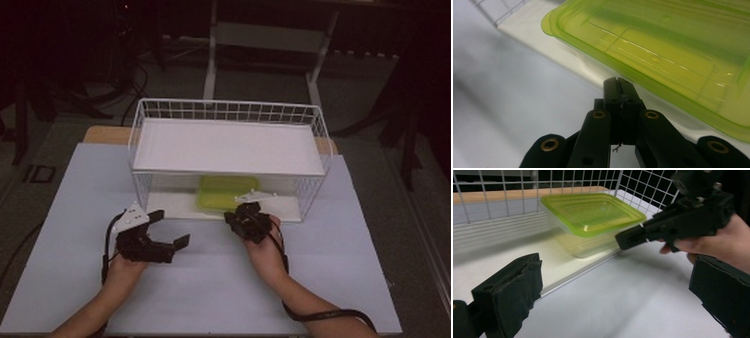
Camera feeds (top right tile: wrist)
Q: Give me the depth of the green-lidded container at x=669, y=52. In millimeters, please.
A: 148 mm
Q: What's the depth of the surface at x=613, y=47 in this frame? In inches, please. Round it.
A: 6 in
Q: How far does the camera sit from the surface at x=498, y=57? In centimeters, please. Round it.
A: 19 cm
